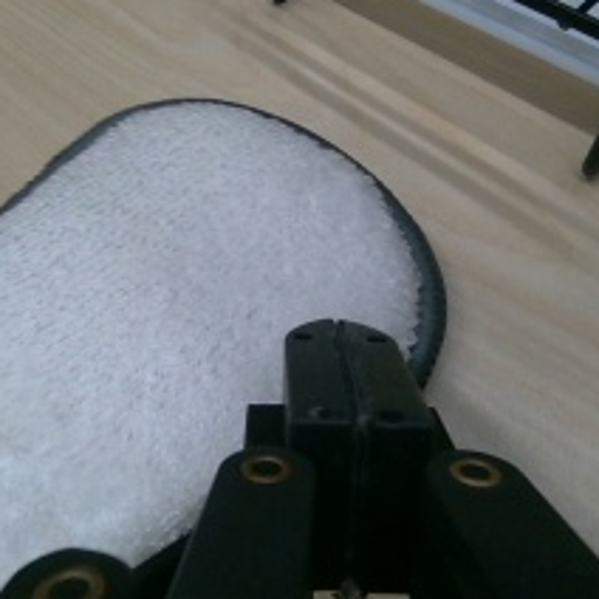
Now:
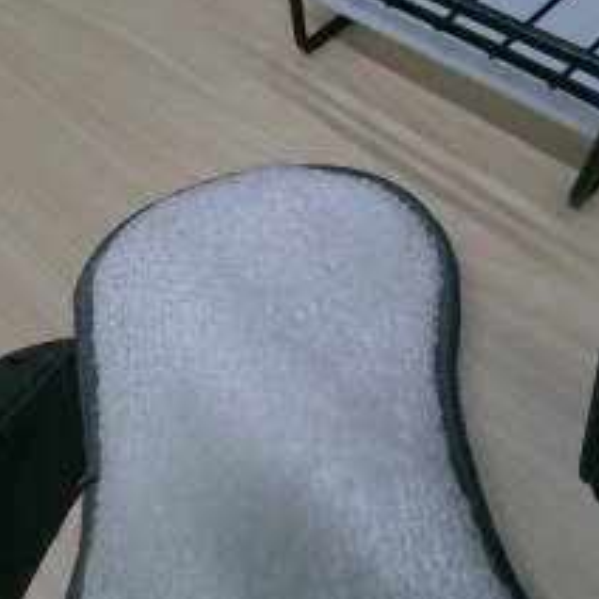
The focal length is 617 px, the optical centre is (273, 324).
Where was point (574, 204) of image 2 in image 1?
[589, 177]
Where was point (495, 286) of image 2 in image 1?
[493, 275]
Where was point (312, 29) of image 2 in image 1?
out of view
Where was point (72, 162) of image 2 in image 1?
[2, 130]
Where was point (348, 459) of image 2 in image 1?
hidden
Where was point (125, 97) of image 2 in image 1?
[68, 56]
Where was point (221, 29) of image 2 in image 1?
out of view
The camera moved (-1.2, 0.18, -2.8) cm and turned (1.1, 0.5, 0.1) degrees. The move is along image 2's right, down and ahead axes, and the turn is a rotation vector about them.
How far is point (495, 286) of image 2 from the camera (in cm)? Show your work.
Same point in image 1: (493, 275)
Lens distortion: small
With the camera's turn undone = (493, 275) rotated by (-1.1, -0.5, -0.1) degrees = (487, 287)
Disparity in x = 487 − 495 = -8 px, too small to triangulate
Depth ≈ 16.3 cm
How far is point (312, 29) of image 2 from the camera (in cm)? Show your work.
Same point in image 1: out of view, so can't triangulate
Depth ≈ 21.4 cm
